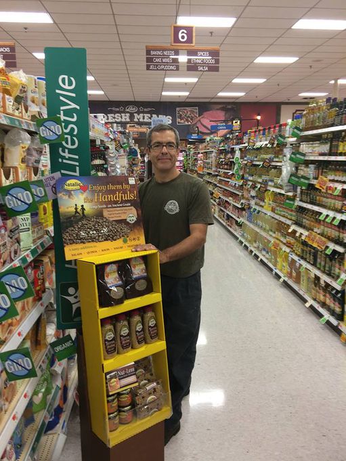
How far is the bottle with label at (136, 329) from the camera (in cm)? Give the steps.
Endpoints: (134, 310), (138, 348)
Physical size ≈ 18.5 cm
Apparent size = √((138 - 134)² + (348 - 310)²) = 38 px
Focal length ≈ 350 px
Depth = focal length · physical size / apparent size = 350 · 18.5 / 38 = 170.4 cm
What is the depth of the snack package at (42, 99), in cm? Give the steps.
Endpoints: (40, 77), (43, 117)
Physical size ≈ 22.7 cm
Apparent size = √((43 - 40)² + (117 - 77)²) = 40 px
Depth = focal length · physical size / apparent size = 350 · 22.7 / 40 = 198.6 cm
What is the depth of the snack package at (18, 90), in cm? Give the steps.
Endpoints: (16, 70), (20, 105)
Physical size ≈ 15.9 cm
Apparent size = √((20 - 16)² + (105 - 70)²) = 35 px
Depth = focal length · physical size / apparent size = 350 · 15.9 / 35 = 159.0 cm
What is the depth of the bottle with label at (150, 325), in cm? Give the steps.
Endpoints: (148, 306), (152, 343)
Physical size ≈ 18.4 cm
Apparent size = √((152 - 148)² + (343 - 306)²) = 37 px
Depth = focal length · physical size / apparent size = 350 · 18.4 / 37 = 174.1 cm
